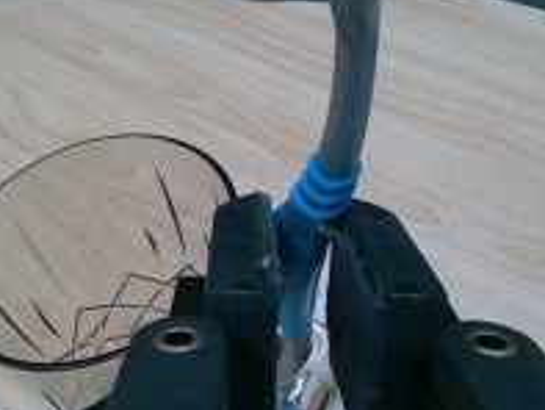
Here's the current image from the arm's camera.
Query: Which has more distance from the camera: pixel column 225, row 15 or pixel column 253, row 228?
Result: pixel column 225, row 15
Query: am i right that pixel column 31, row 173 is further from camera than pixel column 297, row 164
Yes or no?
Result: no
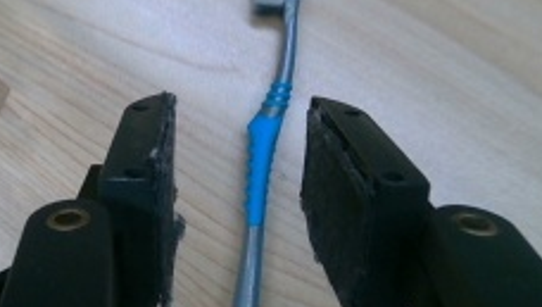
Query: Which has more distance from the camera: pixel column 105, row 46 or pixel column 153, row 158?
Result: pixel column 105, row 46
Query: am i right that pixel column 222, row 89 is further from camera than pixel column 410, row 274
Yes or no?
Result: yes
